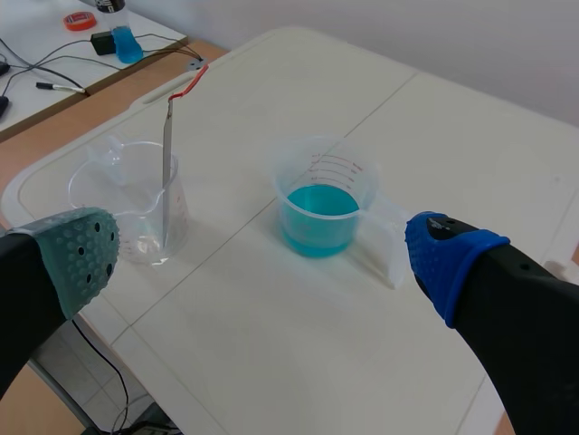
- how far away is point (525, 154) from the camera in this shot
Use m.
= 0.437
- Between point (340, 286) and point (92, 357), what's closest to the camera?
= point (340, 286)
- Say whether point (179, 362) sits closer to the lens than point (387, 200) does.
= Yes
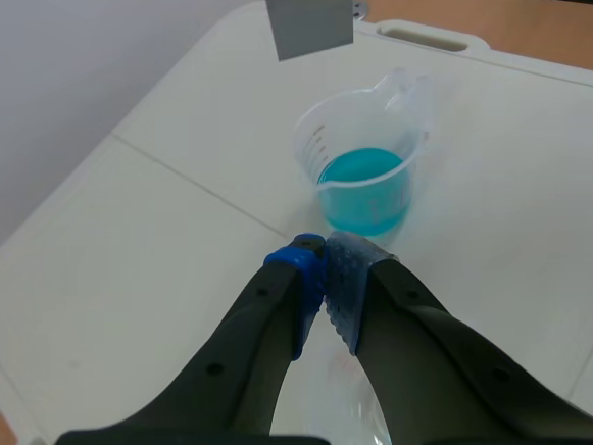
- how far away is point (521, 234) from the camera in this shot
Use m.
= 0.305
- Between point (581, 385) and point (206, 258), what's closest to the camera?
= point (581, 385)
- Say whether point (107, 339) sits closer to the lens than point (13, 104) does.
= Yes
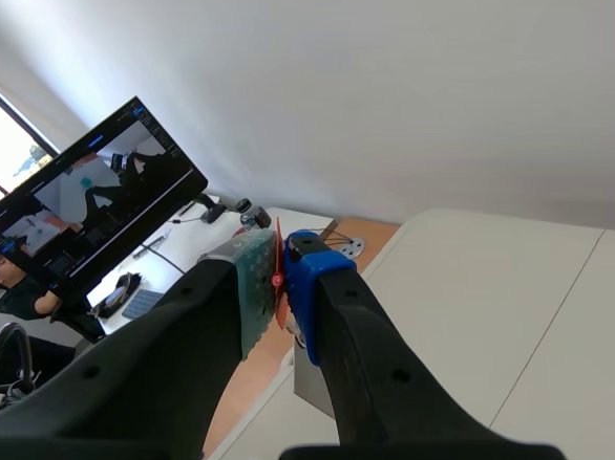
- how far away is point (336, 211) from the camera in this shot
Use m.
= 1.201
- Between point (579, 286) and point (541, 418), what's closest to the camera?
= point (541, 418)
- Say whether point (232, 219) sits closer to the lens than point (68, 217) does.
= No
